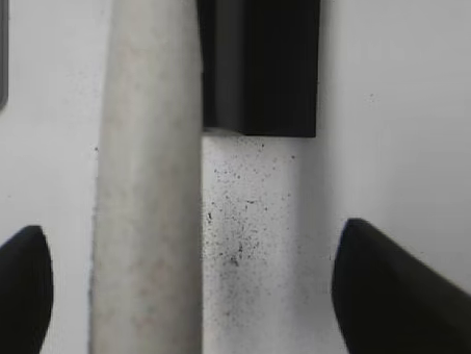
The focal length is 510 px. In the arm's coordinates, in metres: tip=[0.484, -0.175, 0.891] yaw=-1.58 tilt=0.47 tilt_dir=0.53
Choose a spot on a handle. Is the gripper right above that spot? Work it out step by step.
Handle: at (148, 186)
Where the gripper would land: (194, 265)
Offset right in the picture ≈ 0.002 m
Offset up in the picture ≈ 0.022 m
Picture right, in the arm's axes = (cos(yaw), sin(yaw)) = (cos(-1.58), sin(-1.58)) = (-0.009, -1.000)
Picture up, in the arm's axes = (-sin(yaw), cos(yaw)) = (1.000, -0.009)
Move = offset right × picture right + offset up × picture up = 0.002 × (-0.009, -1.000) + 0.022 × (1.000, -0.009) = (0.022, -0.002) m
New position = tip + move = (0.484, -0.175) + (0.022, -0.002) = (0.506, -0.177) m
Distance to move = √(0.022² + (-0.002)²) = 0.022 m
Lined up (within 0.02 m)? 0.022 ≥ 0.02, so no
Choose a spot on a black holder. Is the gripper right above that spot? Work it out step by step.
Black holder: at (261, 31)
Where the gripper would land: (194, 265)
Offset right in the picture ≈ 0.005 m
Offset up in the picture ≈ 0.075 m
Picture right, in the arm's axes = (cos(yaw), sin(yaw)) = (cos(-1.58), sin(-1.58)) = (-0.009, -1.000)
Picture up, in the arm's axes = (-sin(yaw), cos(yaw)) = (1.000, -0.009)
Move = offset right × picture right + offset up × picture up = 0.005 × (-0.009, -1.000) + 0.075 × (1.000, -0.009) = (0.075, -0.006) m
New position = tip + move = (0.484, -0.175) + (0.075, -0.006) = (0.559, -0.181) m
Distance to move = √(0.075² + (-0.006)²) = 0.075 m
Lined up (within 0.02 m)? 0.075 ≥ 0.02, so no
